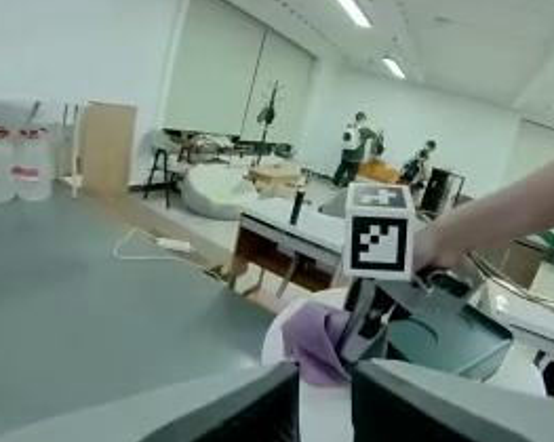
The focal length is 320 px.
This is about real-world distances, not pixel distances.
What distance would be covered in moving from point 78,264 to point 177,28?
9.374 ft

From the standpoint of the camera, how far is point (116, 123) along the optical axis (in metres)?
3.06

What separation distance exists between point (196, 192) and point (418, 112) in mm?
3566

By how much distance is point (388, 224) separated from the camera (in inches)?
10.72

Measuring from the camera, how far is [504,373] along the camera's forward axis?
0.43 m

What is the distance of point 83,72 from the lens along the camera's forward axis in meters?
2.60

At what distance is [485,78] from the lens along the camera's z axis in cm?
380.0

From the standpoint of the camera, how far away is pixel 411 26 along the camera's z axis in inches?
135.60

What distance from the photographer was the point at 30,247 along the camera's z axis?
5.338ft

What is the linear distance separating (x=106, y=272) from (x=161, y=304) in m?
0.40

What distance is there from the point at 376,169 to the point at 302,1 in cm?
273.8

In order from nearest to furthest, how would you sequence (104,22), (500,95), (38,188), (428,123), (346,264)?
(346,264) < (38,188) < (104,22) < (500,95) < (428,123)

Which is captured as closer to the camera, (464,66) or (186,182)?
(186,182)

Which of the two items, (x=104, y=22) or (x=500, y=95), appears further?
(x=500, y=95)

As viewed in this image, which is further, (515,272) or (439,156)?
(439,156)

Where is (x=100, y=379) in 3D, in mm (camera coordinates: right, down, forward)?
(-633, 558, 1013)

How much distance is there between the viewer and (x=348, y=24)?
4.19 m

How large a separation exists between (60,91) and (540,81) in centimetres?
553.9

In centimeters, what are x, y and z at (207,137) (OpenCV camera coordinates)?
(-93.1, -109.0, 412.0)

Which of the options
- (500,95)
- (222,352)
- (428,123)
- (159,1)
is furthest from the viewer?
(428,123)

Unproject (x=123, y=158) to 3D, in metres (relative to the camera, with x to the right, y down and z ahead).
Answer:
(-1.655, -0.648, 3.266)

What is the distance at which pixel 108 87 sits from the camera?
9.440 ft

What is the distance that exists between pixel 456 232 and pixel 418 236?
1.51 inches
